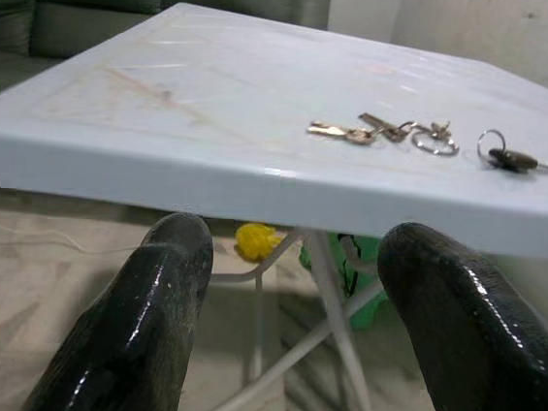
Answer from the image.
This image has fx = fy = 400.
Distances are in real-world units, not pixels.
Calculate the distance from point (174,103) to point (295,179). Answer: Approximately 5.6 inches
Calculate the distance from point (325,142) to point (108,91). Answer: Approximately 7.4 inches
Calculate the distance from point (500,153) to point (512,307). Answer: Approximately 13.1 inches
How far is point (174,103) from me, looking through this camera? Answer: Approximately 13.2 inches
